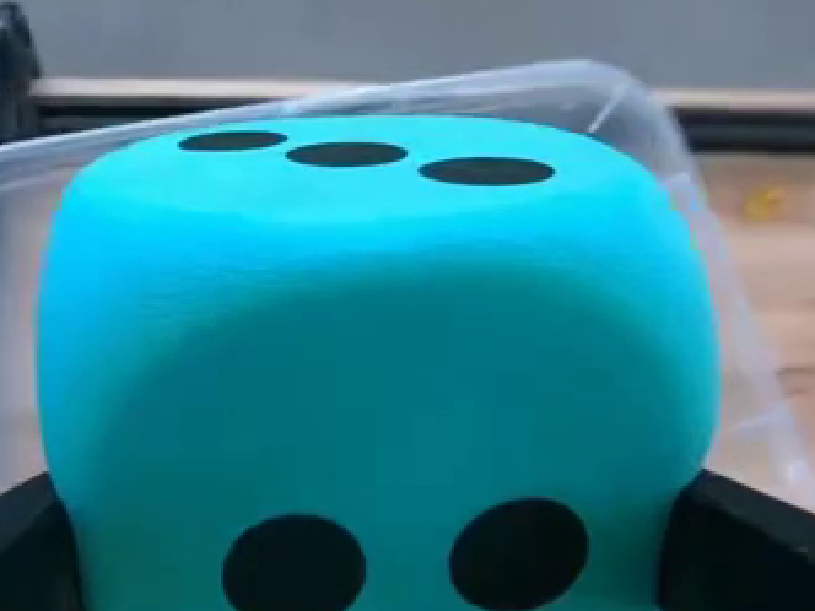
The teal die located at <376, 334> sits 3.8 cm from the gripper's fingertips.
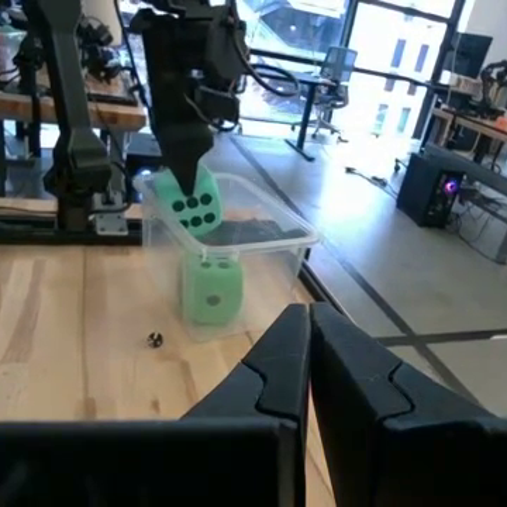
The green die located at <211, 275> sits 44.9 cm from the gripper's fingertips.
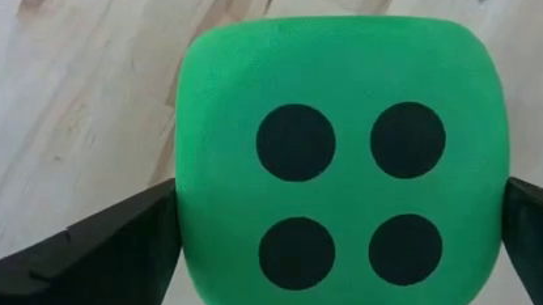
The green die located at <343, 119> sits 2.7 cm from the gripper's fingertips.
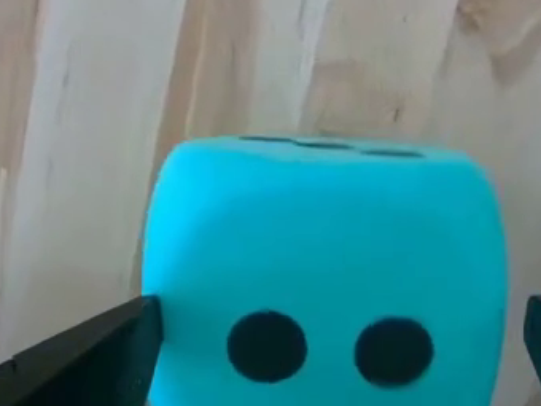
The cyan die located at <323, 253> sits 1.7 cm from the gripper's fingertips.
